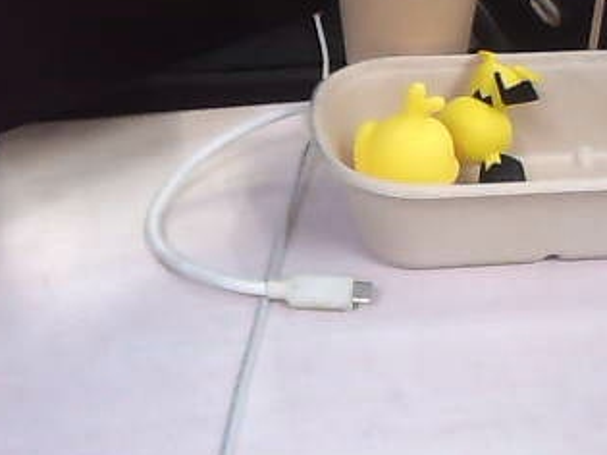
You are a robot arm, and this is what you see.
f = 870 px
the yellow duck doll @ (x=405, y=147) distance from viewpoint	12.9 inches.
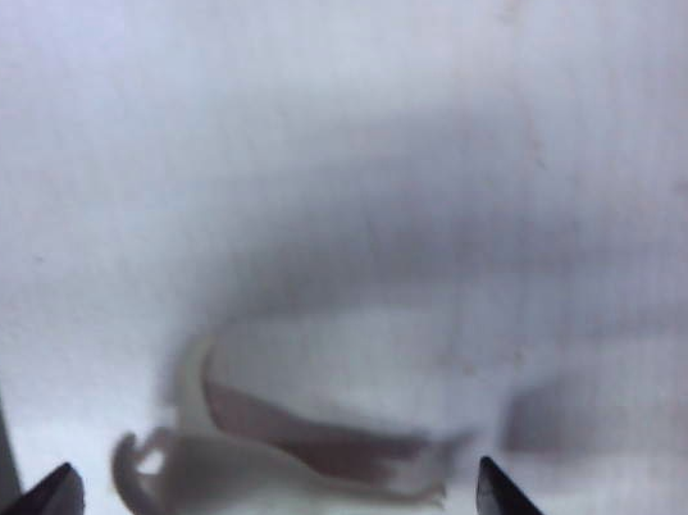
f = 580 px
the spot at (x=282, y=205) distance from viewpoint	4.1 inches.
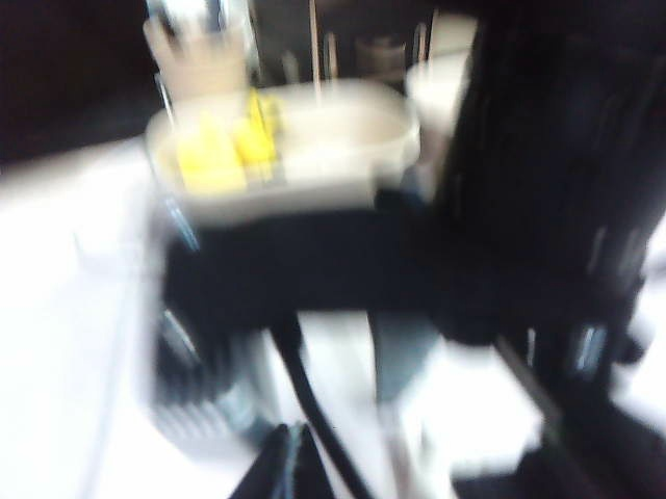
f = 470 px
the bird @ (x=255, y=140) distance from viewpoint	13.1 inches.
